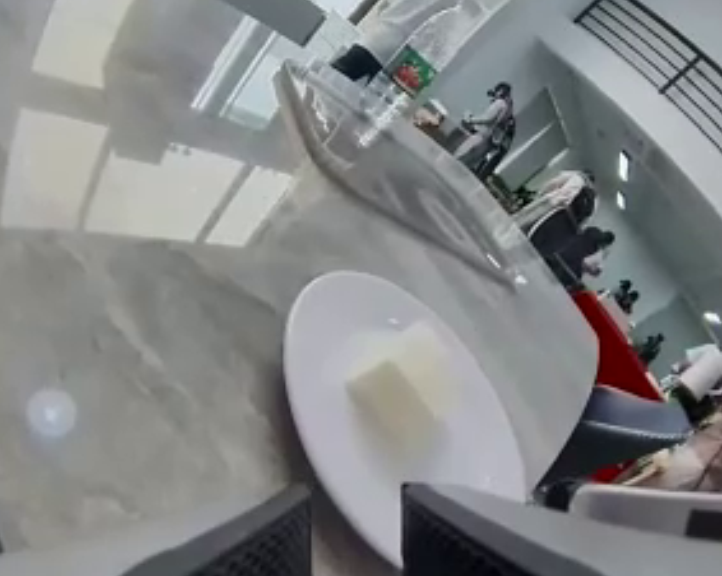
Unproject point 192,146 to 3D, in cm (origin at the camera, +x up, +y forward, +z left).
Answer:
(7.6, 18.8, 8.9)

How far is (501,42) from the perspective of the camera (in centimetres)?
400.2

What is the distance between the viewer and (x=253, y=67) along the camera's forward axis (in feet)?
1.125

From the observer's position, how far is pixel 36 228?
0.100 meters

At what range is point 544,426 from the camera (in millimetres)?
288

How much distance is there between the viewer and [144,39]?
22.7cm

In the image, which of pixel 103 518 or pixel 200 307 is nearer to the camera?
pixel 103 518

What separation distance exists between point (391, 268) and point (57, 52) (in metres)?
0.240

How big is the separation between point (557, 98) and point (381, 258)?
6.195 meters

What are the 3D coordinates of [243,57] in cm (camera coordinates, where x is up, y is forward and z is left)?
(23.4, 34.6, 11.8)

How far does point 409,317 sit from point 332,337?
0.065 metres

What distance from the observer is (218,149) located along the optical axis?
20.5 centimetres

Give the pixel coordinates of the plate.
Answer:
(353, 406)

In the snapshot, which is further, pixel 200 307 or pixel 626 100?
pixel 626 100

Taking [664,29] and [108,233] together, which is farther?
[664,29]

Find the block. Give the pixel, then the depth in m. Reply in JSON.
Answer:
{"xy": [401, 391], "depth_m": 0.155}

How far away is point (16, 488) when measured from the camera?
0.061 metres

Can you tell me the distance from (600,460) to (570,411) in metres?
0.305

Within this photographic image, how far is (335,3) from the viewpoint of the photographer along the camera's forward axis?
317.4cm
